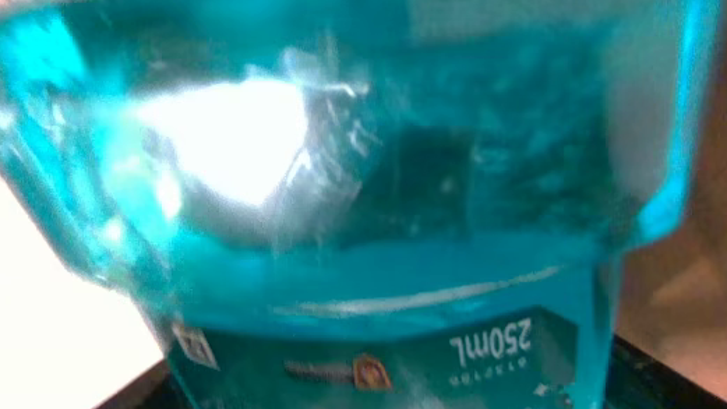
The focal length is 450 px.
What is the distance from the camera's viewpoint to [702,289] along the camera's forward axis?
80 millimetres

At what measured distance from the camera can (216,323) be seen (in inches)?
2.28

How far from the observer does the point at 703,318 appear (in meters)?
0.083

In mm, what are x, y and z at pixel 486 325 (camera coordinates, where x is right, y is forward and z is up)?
(15, 54, -15)

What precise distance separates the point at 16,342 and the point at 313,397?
0.099 m

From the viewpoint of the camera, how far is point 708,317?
82 mm

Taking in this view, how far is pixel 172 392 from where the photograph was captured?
0.221 ft

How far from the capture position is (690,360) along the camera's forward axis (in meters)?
0.088

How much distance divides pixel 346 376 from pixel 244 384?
0.046 ft

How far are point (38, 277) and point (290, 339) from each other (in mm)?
77

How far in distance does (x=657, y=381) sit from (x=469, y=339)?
0.028 m

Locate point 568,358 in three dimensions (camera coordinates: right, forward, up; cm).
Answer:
(2.6, 5.6, -1.9)

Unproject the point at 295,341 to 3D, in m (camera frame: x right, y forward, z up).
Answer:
(-0.008, 0.056, -0.017)

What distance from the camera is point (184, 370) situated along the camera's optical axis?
0.062 metres

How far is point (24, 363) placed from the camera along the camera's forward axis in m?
0.120

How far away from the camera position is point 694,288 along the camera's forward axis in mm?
80
